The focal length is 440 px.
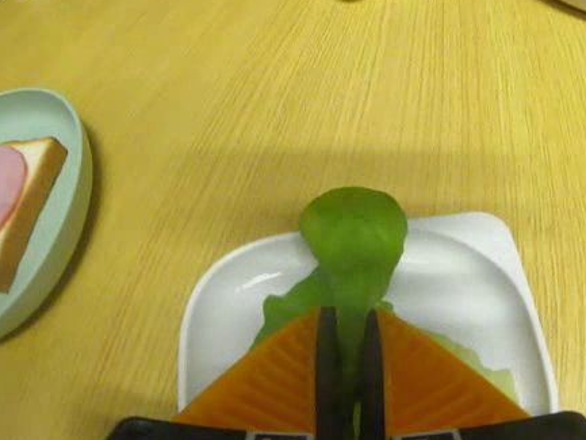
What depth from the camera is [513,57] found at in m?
0.25

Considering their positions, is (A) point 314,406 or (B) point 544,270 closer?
(A) point 314,406

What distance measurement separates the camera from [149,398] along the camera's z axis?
0.550ft

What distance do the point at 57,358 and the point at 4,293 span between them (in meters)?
0.06

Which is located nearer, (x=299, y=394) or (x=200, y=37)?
(x=299, y=394)

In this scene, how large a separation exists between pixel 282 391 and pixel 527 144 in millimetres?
192

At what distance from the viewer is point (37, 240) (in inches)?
8.79

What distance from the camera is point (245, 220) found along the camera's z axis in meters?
0.21

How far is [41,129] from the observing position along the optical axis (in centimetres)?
26.6

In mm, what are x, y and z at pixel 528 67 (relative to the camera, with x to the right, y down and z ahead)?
(154, -111, 244)

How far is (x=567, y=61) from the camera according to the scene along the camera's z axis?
0.24 metres

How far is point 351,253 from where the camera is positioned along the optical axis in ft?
0.53

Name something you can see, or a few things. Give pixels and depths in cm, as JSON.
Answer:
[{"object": "white tray", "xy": [478, 271], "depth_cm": 16.3}]

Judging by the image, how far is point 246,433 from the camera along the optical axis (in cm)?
7.9

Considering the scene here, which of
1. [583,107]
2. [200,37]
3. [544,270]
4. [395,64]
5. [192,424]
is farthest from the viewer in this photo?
[200,37]

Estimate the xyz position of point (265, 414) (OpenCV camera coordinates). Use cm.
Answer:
(-0.8, 5.1, 9.2)

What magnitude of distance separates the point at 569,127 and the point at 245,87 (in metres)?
0.20

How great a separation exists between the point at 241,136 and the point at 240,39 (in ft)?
0.39
